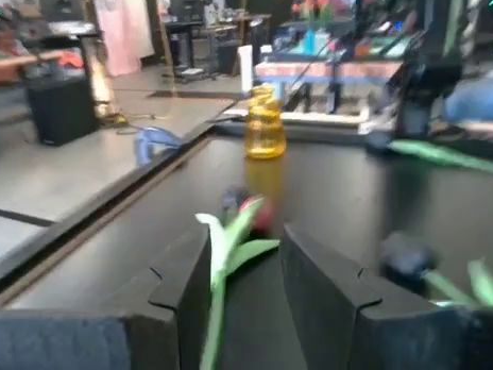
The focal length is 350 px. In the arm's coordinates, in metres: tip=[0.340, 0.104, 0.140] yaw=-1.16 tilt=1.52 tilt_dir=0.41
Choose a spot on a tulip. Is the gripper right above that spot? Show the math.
Tulip: pixel (247, 213)
Where the gripper would land: below the picture
Gap right in the picture ≈ 0.015 m
Gap up in the picture ≈ 0.224 m
Picture right, in the arm's axes = (cos(yaw), sin(yaw)) = (cos(-1.16), sin(-1.16)) = (0.399, -0.917)
Picture up, in the arm's axes = (-sin(yaw), cos(yaw)) = (0.917, 0.399)
Move = gap right · picture right + gap up · picture up = 0.015 · (0.399, -0.917) + 0.224 · (0.917, 0.399) = (0.211, 0.076) m
New position = tip + move = (0.340, 0.104) + (0.211, 0.076) = (0.551, 0.180) m
Length of the move = √(0.211² + 0.076²) = 0.224 m
Lined up (within 0.02 m)? 0.224 ≥ 0.02, so no
